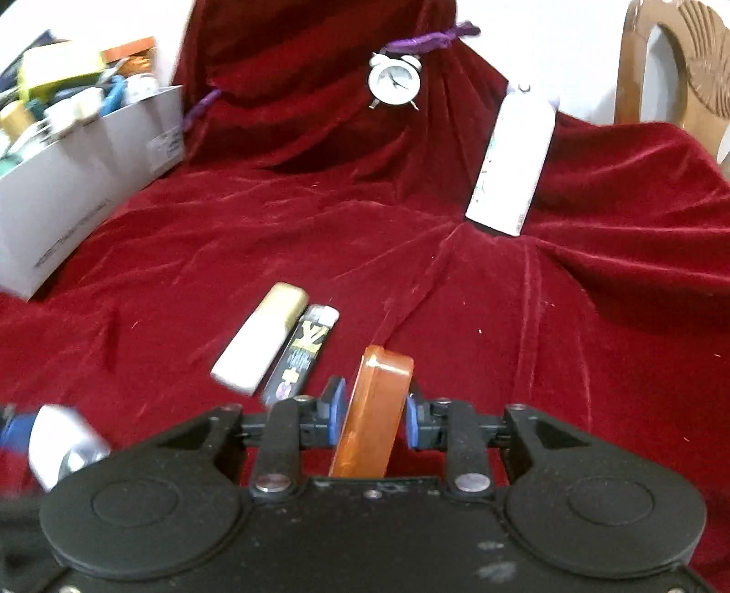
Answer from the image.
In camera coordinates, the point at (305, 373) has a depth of 8.0in.
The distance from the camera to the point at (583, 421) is 7.5in.
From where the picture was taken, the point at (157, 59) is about 12.6in away.
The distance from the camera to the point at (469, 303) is 10.3in.
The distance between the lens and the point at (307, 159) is 14.4in.
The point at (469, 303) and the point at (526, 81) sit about 9.5in from each other.
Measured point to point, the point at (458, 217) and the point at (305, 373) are 9.6in apart.
